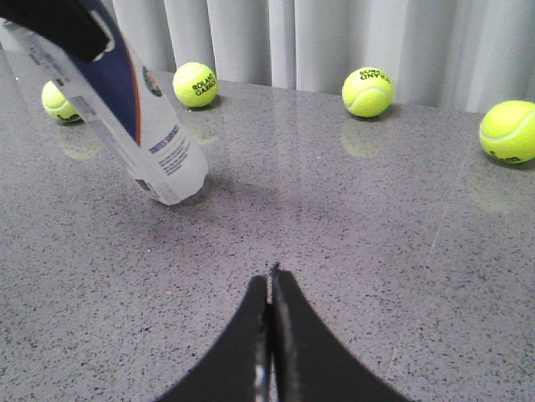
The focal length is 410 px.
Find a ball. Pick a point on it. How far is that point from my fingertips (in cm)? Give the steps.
Where the fingertips would meet: pixel (275, 304), depth ≈ 11.7 cm
Ball: pixel (369, 88), depth ≈ 55.1 cm
Forward = object depth − fingertip depth = 55.1 − 11.7 = 43.4 cm
Right of the fingertips ≈ 13.6 cm
Down from the fingertips ≈ -16.9 cm
Distance = √(forward² + right² + down²) = √(43.4² + 13.6² + (-16.9)²) = 48.5 cm
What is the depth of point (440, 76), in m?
0.612
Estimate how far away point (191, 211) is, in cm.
42.5
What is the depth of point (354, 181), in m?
0.455
